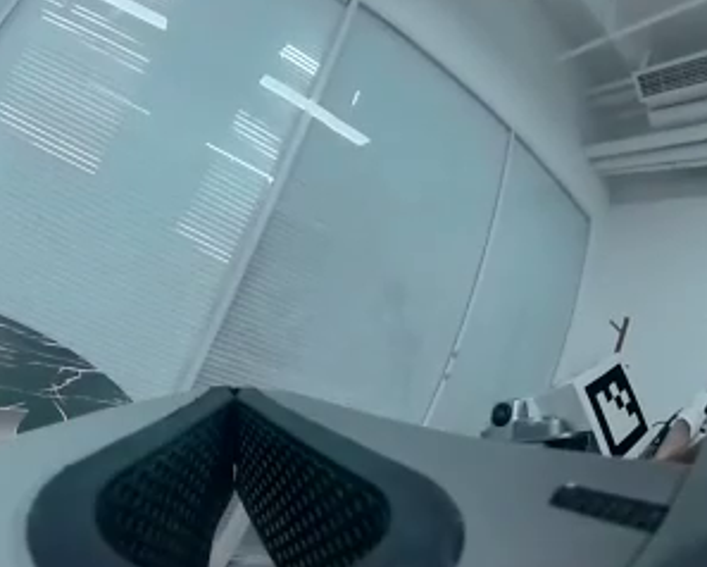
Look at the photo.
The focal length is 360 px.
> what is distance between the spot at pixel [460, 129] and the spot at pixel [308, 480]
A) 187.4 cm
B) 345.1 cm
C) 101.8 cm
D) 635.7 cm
A
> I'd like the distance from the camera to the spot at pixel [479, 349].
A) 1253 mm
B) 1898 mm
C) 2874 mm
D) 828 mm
B
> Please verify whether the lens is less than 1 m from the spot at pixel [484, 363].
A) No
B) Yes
A
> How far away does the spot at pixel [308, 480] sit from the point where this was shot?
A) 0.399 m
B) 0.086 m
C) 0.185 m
B
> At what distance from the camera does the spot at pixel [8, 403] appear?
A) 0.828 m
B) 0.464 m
B
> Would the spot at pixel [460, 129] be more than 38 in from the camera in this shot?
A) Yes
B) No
A
